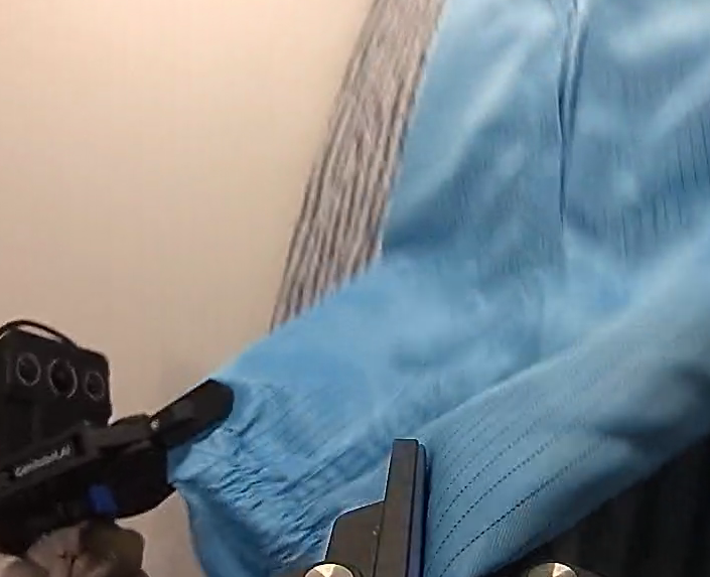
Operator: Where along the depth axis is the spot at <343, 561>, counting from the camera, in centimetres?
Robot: Depth: 9 cm.
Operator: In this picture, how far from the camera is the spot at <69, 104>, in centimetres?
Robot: 57 cm from the camera.
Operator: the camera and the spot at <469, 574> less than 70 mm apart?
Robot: no
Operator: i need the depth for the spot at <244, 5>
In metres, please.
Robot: Roughly 0.64 m.
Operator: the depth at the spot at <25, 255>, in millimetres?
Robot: Its depth is about 547 mm.
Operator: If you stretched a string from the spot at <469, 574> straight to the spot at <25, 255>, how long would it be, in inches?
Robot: Somewhere around 23 in.
